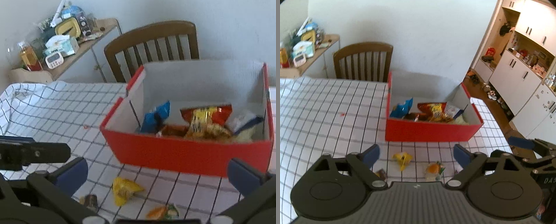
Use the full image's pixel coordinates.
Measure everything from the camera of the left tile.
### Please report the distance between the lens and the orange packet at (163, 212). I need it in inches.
Approximately 11.7 in.

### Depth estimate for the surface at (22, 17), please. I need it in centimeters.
Approximately 99.6 cm.

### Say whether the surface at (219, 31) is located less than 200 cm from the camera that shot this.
Yes.

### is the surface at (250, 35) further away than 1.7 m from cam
No.

